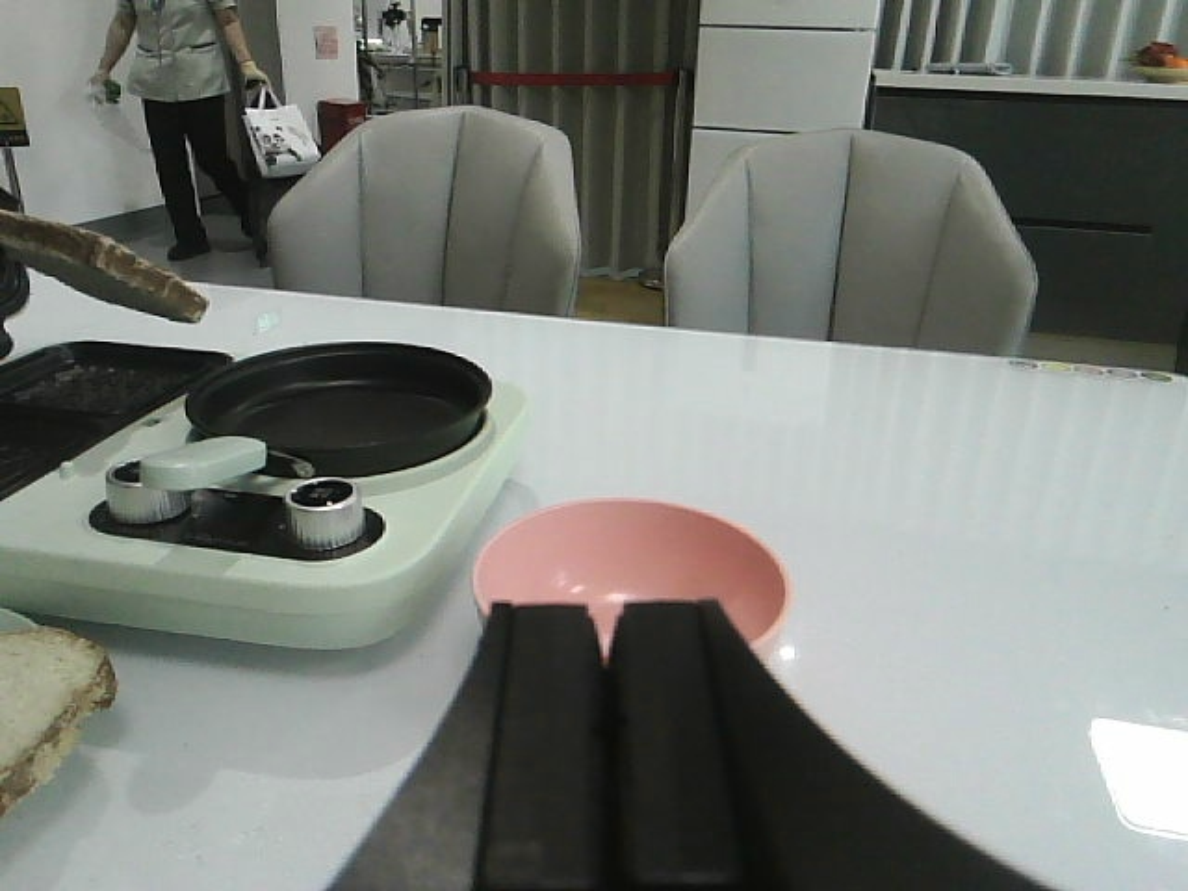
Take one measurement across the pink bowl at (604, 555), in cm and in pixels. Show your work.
Real span: about 13.1 cm
Edge pixels: (474, 575), (787, 579)
Apparent span = sqrt((787 - 474)^2 + (579 - 575)^2) = 313 px
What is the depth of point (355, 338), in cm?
84.3
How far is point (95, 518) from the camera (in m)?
0.408
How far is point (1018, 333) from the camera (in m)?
1.161
